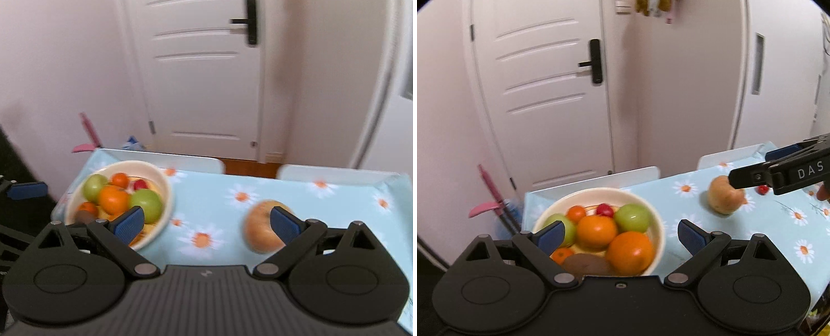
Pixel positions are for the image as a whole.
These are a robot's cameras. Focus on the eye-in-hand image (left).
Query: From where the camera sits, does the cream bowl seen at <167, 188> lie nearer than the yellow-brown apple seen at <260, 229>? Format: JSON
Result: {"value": false}
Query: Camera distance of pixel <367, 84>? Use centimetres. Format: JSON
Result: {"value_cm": 29.3}
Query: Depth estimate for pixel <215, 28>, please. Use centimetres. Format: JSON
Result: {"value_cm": 91.1}
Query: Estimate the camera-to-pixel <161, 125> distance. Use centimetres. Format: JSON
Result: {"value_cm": 143.5}
